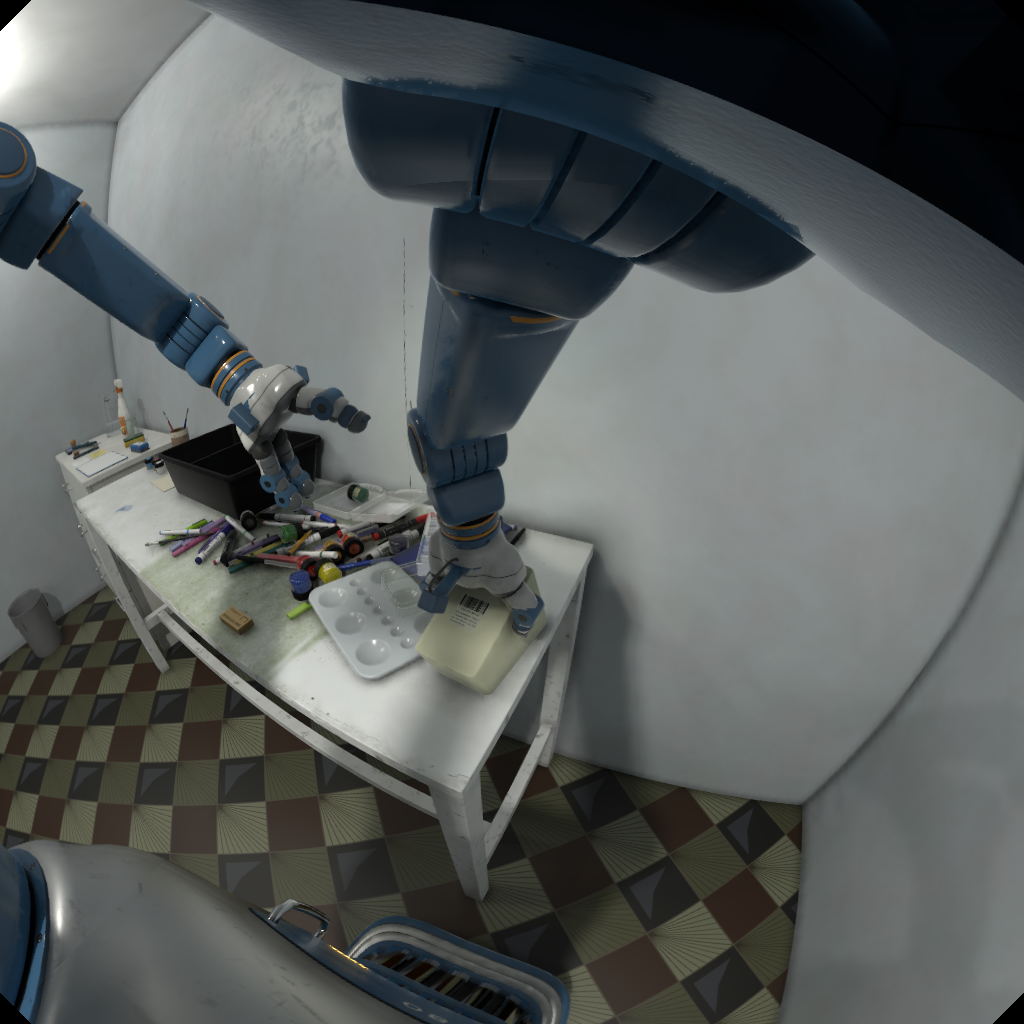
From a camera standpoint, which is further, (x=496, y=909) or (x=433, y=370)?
(x=496, y=909)

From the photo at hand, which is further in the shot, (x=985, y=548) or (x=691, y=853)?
(x=691, y=853)

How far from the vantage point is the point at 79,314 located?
3.718 ft

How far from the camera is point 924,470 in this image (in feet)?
1.519

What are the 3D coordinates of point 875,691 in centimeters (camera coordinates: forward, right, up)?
(64.2, 81.8, -40.4)

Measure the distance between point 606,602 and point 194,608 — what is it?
768 millimetres

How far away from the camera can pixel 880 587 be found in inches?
22.44

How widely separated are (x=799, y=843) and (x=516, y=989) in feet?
2.954

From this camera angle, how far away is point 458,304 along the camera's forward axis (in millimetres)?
155

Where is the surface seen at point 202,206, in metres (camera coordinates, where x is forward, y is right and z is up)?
(0.803, -0.947, 0.934)

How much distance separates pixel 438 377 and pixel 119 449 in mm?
1847

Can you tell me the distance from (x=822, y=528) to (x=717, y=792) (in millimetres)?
892

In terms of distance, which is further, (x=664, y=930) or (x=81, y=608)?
(x=81, y=608)

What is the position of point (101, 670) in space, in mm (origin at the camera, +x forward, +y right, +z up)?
(1114, -1770, -683)

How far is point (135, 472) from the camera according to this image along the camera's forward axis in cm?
105.9

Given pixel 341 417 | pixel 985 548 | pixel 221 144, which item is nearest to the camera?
pixel 341 417

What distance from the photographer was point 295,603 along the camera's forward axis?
58.9 centimetres

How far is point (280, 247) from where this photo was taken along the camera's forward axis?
2.524ft

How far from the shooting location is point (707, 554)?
2.293 feet

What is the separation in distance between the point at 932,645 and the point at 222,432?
1905 millimetres

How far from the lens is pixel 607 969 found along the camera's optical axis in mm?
541

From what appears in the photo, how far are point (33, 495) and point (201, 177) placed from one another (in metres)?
1.728

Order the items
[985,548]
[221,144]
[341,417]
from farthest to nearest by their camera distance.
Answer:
1. [221,144]
2. [985,548]
3. [341,417]
